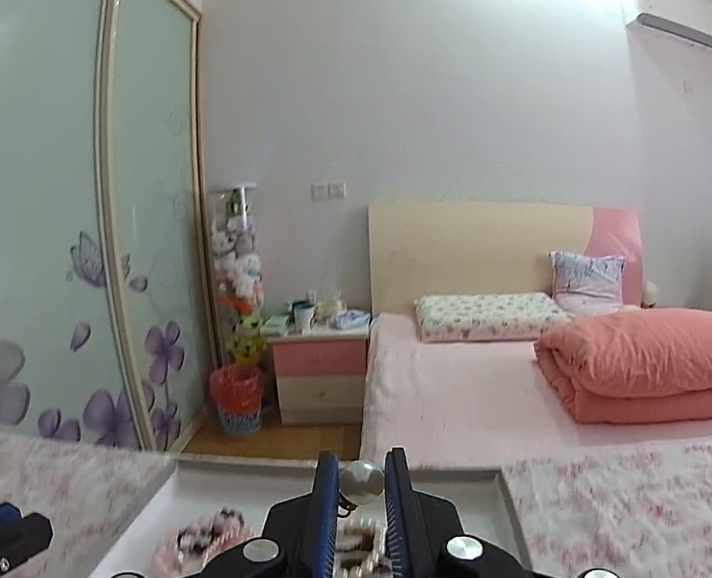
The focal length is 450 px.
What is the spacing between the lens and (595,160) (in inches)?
83.45

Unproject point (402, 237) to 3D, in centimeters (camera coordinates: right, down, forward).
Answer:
(23.1, -25.8, 220.1)

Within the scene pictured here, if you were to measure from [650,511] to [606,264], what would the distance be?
79.95 inches

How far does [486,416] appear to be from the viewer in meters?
1.167

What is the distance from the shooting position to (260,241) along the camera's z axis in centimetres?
231.8

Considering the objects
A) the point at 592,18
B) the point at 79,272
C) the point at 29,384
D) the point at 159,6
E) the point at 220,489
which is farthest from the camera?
the point at 592,18

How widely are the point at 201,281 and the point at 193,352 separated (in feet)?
1.271

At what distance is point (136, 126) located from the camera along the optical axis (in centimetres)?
163.2

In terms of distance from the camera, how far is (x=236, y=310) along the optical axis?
2.186 meters

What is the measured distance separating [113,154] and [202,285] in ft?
3.178

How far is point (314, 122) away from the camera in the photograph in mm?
2204

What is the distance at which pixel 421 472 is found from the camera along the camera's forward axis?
37.7 centimetres

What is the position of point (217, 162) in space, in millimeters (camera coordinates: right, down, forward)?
(-735, -694, 2264)

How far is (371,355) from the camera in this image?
180.6cm

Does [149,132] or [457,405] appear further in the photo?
[149,132]

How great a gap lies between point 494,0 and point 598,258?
60.17 inches

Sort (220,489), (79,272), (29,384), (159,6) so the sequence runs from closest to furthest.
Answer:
(220,489) → (29,384) → (79,272) → (159,6)

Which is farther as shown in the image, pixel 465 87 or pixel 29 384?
pixel 465 87

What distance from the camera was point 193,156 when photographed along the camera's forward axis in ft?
7.225

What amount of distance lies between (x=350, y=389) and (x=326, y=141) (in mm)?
1248

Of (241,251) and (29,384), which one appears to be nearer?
(29,384)

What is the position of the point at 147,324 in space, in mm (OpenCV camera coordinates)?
(-863, 124, 1708)

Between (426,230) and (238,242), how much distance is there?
0.918m
